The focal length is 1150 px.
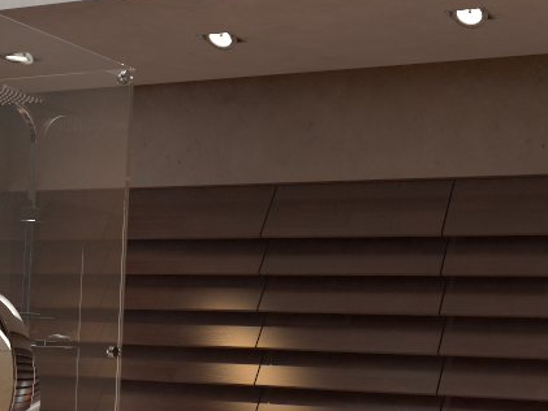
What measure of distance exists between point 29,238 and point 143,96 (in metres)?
2.60

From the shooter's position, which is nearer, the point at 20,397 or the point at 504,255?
the point at 20,397

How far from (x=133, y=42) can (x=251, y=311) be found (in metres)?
1.49

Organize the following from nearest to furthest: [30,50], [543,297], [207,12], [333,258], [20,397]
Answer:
[20,397] → [30,50] → [207,12] → [543,297] → [333,258]

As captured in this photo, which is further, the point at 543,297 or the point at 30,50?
the point at 543,297

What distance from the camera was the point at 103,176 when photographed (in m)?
4.34

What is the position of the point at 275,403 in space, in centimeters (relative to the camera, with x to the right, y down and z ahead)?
(1, 101, 581)

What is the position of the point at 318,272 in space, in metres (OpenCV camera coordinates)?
(0.22, 0.33, 5.74)

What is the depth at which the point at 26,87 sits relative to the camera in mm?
3982

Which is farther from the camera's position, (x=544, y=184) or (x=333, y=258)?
(x=333, y=258)

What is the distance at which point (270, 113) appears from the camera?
19.9 feet

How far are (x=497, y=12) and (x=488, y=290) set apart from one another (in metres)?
1.41

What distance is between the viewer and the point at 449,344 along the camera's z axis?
5.39m

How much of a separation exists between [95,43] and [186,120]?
103 cm

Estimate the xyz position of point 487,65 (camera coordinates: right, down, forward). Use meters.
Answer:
(1.02, -0.67, 5.54)

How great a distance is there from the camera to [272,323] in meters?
5.90

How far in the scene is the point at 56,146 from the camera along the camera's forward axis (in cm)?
411

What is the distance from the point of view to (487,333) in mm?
5343

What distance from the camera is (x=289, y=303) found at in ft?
19.1

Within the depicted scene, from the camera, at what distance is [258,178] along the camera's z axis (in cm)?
606

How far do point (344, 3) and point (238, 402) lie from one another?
229cm

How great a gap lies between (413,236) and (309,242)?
60 centimetres

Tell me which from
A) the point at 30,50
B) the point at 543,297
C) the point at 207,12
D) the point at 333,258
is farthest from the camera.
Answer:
the point at 333,258
